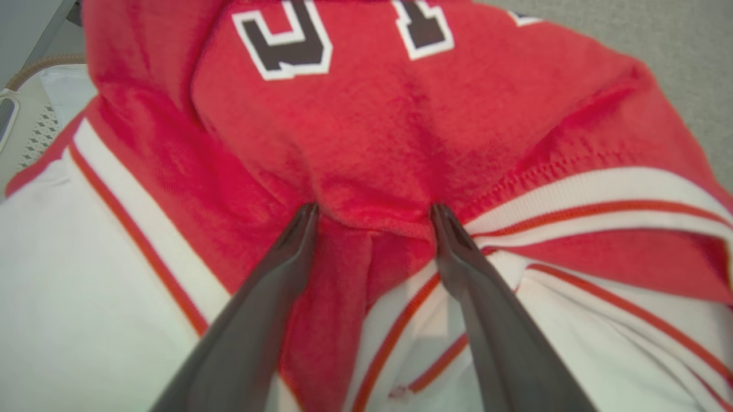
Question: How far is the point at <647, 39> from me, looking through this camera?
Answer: 0.119 m.

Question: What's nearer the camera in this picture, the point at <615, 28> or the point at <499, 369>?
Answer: The point at <499, 369>.

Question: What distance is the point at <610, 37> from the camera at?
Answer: 0.119 m.

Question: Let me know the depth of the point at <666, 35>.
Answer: 0.120 m.

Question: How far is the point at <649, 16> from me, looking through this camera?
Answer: 0.123 m.

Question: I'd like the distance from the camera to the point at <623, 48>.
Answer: 0.118 m.

